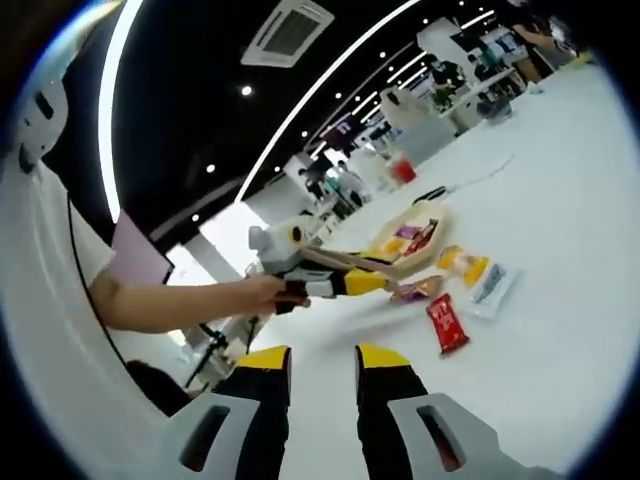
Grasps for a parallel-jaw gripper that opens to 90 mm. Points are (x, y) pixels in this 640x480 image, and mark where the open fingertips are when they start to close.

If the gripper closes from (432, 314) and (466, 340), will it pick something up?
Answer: No

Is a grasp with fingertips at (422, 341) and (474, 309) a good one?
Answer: Yes

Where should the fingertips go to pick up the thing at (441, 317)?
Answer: [[429, 334], [464, 310]]

